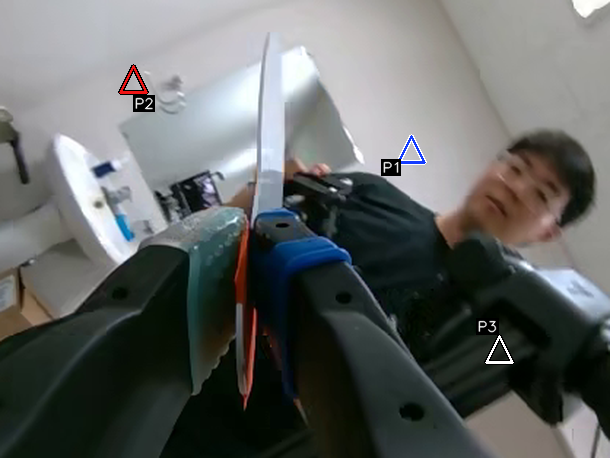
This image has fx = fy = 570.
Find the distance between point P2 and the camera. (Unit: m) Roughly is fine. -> around 2.6 metres
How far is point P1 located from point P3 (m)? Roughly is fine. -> around 2.1 metres
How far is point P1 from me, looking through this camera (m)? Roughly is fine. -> around 2.8 metres
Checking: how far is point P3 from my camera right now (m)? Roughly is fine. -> around 0.7 metres
